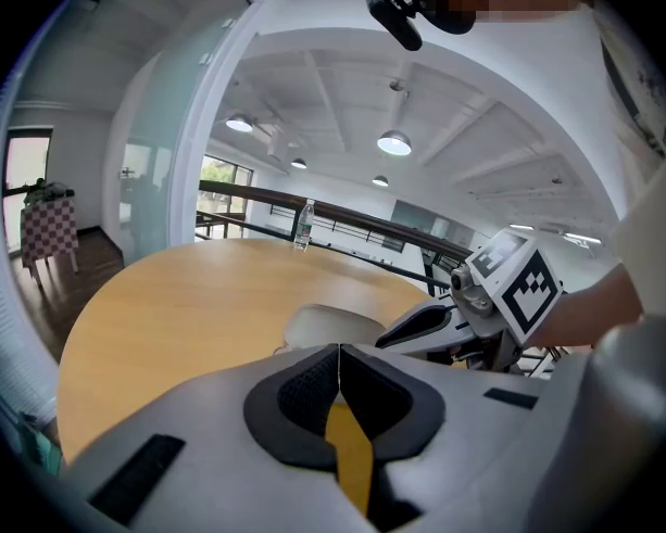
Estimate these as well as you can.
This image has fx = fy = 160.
Q: What depth would a depth sensor at the camera report for pixel [314, 135]?
A: 432 centimetres
Q: Estimate how far from the lens pixel [467, 215] is.
A: 508 centimetres
Q: i need the depth for pixel [304, 157]
A: 544 centimetres
Q: need distance pixel [314, 263] to pixel [302, 139]
A: 594 centimetres
